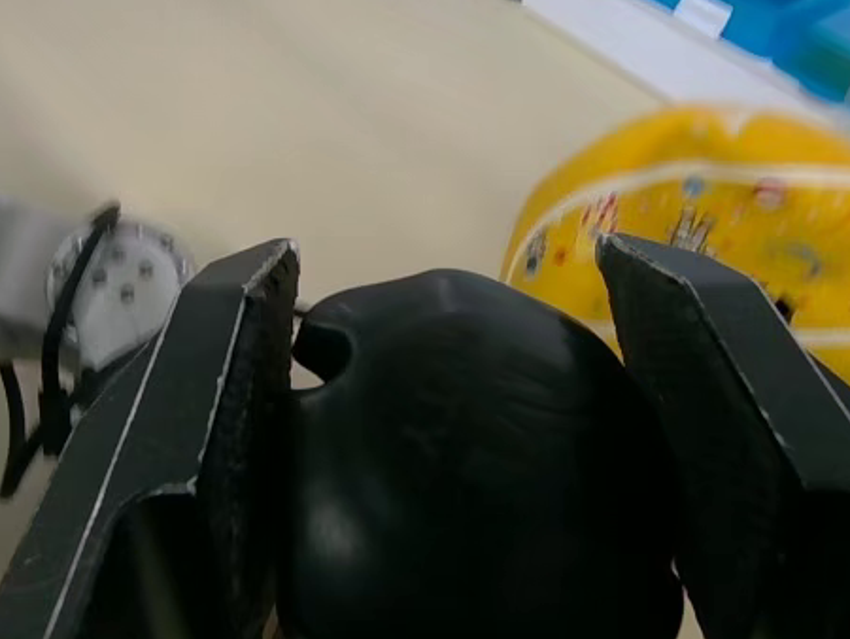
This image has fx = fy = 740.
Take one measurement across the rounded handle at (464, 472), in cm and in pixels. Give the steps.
Actual span ≈ 3.9 cm
Endpoints: (291, 472), (669, 472)
Span in the image = 669 - 291 = 378 px
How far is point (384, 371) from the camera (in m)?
0.074
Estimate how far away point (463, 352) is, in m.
0.076
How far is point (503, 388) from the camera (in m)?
0.074
